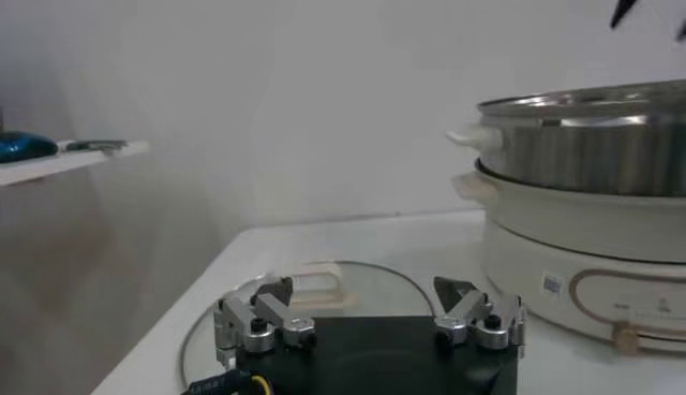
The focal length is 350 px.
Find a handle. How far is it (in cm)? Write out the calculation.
Pixel: (482, 137)
Edge pixels: (448, 139), (502, 139)
Span in pixels = 502 - 448 = 54 px
True span: about 5.5 cm
Distance from the camera = focal length * true span / span in pixels = 350 * 5.5 / 54 = 35.6 cm
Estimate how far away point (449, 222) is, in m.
0.663
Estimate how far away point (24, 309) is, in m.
0.871
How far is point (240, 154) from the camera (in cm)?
72.4
